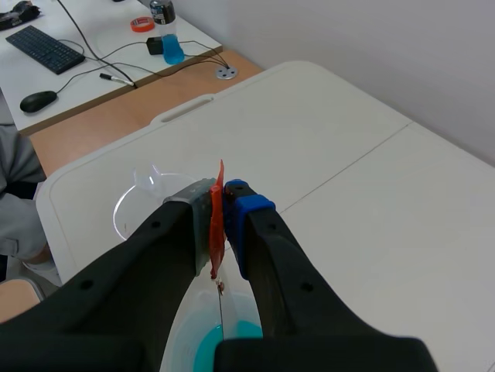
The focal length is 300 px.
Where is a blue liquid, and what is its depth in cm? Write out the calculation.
Position in the image: (172, 50)
Endpoints: (167, 35), (176, 63)
Size in the image = √((176 - 167)² + (63 - 35)²) = 29 px
True size ≈ 9.1 cm
Distance = focal length · true size / size in the image = 300 · 9.1 / 29 = 94.1 cm
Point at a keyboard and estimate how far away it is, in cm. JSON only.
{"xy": [49, 52], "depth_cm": 107.7}
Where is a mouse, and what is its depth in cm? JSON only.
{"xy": [40, 100], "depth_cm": 89.6}
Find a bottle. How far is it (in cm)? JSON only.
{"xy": [162, 18], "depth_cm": 90.6}
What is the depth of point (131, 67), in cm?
101.4
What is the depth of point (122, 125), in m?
0.853
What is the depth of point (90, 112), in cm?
89.3
